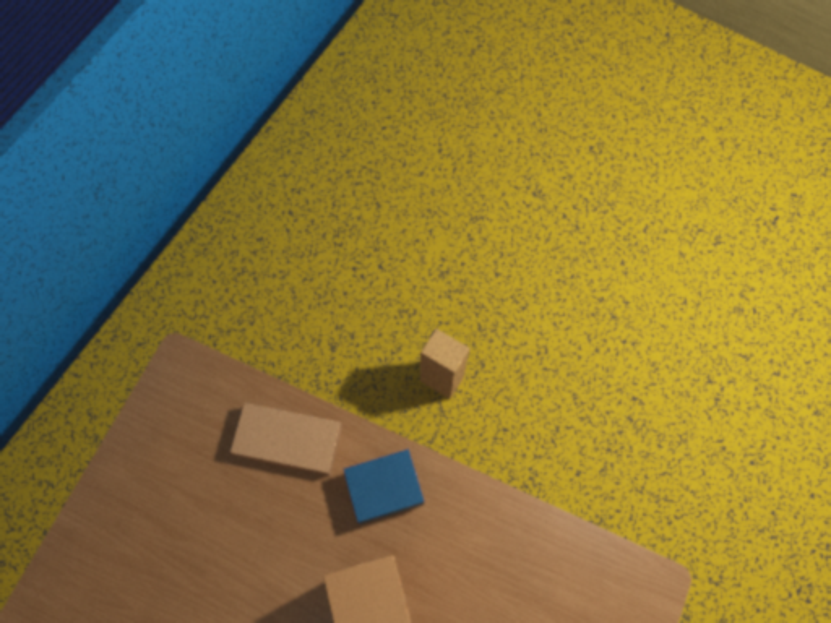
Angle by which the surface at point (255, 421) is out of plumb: 90 deg
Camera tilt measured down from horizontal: 70 deg
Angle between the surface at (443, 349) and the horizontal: 0 deg
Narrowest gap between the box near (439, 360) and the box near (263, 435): 11 centimetres
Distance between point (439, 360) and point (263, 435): 23 centimetres
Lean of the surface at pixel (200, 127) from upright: 0 deg
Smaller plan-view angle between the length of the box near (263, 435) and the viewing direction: 78 deg
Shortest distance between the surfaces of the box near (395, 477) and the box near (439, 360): 8 centimetres
